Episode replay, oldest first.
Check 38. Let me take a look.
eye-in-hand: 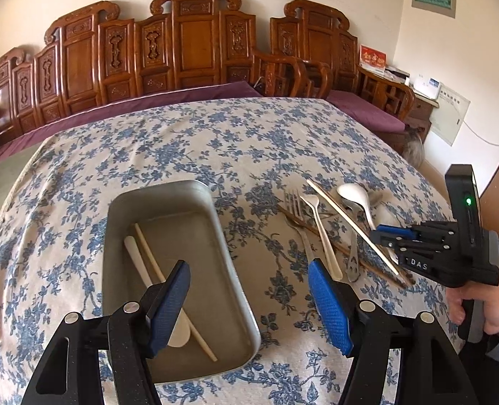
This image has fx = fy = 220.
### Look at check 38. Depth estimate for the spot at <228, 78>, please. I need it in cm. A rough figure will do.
Around 115 centimetres

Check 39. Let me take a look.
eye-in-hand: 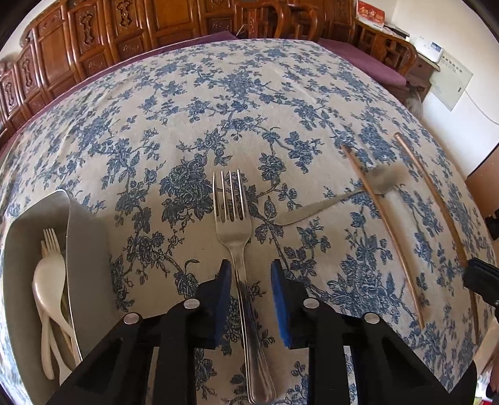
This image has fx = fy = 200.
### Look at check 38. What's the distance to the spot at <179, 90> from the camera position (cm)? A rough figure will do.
Around 104 centimetres

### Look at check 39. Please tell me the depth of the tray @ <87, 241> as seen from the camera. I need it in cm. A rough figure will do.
Around 11 centimetres

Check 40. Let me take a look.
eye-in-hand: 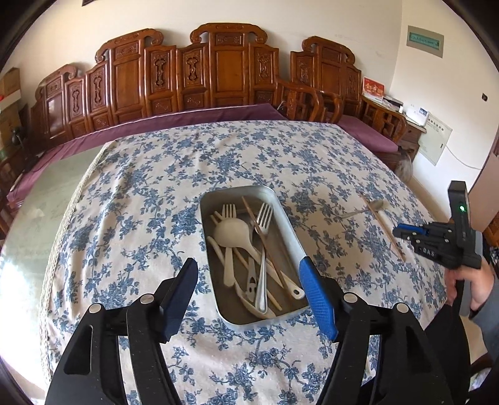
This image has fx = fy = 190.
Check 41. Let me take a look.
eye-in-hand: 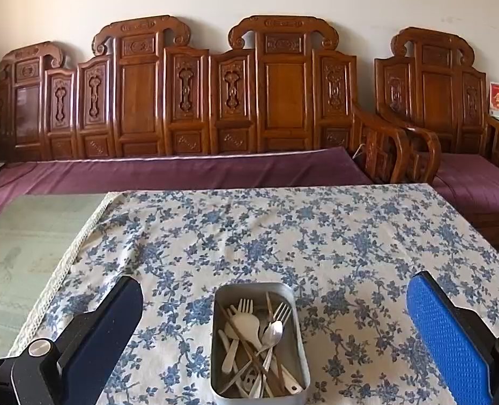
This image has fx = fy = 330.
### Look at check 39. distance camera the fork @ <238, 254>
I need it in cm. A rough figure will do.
Around 14 centimetres

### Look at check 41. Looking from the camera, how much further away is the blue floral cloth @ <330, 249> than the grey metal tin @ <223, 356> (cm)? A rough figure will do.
Around 24 centimetres

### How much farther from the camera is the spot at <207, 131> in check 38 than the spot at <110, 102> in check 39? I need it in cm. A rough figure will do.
21 centimetres

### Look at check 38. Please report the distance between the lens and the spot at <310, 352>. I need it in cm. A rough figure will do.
Around 17 centimetres

